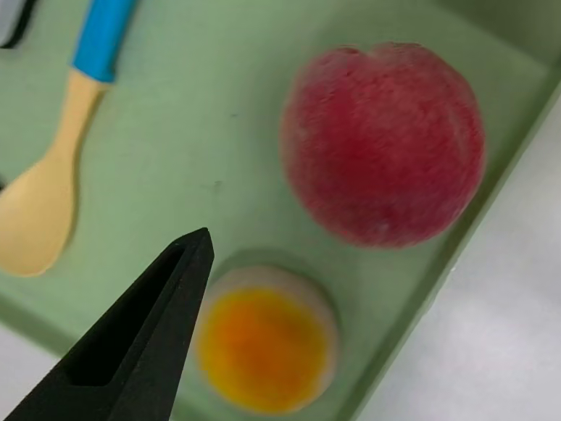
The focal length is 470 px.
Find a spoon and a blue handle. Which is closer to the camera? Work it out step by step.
Spoon: at (26, 224), depth ~ 22.3 cm
Blue handle: at (97, 48), depth ~ 19.4 cm
Compare the depths: 19.4 < 22.3
Answer: blue handle
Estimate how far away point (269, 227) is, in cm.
21.3
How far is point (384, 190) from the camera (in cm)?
13.5
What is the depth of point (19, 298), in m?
0.239
